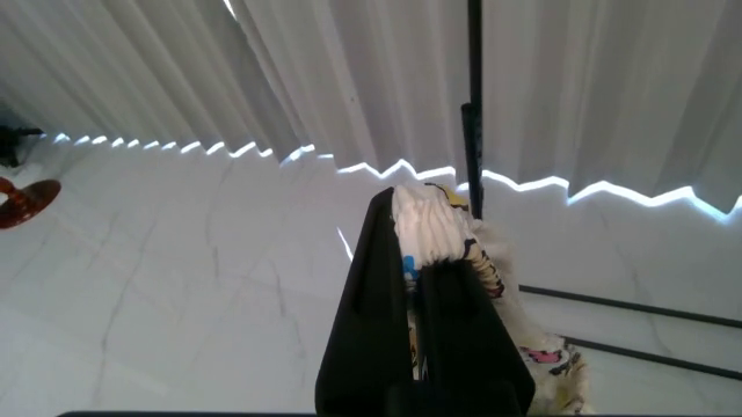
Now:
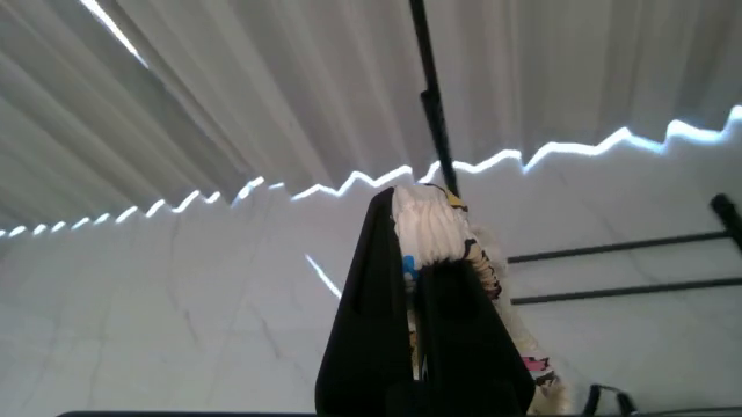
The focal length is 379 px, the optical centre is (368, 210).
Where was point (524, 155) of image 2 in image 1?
[572, 187]
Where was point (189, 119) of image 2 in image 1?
[262, 75]
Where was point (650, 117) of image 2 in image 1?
[721, 184]
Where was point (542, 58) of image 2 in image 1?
[615, 94]
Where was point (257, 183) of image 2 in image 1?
[309, 150]
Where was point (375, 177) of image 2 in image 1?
[418, 170]
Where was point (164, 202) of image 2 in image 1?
[223, 144]
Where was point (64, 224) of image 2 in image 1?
[138, 142]
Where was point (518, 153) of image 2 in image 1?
[567, 183]
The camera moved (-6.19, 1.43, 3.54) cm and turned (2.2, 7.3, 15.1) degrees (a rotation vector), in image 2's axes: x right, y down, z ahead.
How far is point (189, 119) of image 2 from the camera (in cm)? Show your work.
Same point in image 1: (262, 75)
Lens distortion: small
With the camera's turn undone = (262, 75) rotated by (-2.2, -7.3, -15.1) degrees = (178, 124)
Shift in x = 178 − 189 = -11 px
Pixels from centre = 178 − 368 = -190 px
Depth = (focal length × move right − pixels from centre × move ahead) / shift = (379 × (-6.19) − (-190) × 3.54) / (-11) = (-2346.01 − (-672.6)) / (-11) = -1673.41 / (-11) = 152.1 cm
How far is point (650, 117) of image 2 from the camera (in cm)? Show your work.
Same point in image 1: (721, 184)
Lens distortion: small
With the camera's turn undone = (721, 184) rotated by (-2.2, -7.3, -15.1) degrees = (624, 125)
Shift in x = 624 − 650 = -26 px
Pixels from centre = 624 − 368 = 256 px
Depth = (focal length × move right − pixels from centre × move ahead) / shift = (379 × (-6.19) − 256 × 3.54) / (-26) = (-2346.01 − 906.24) / (-26) = -3252.25 / (-26) = 125.1 cm
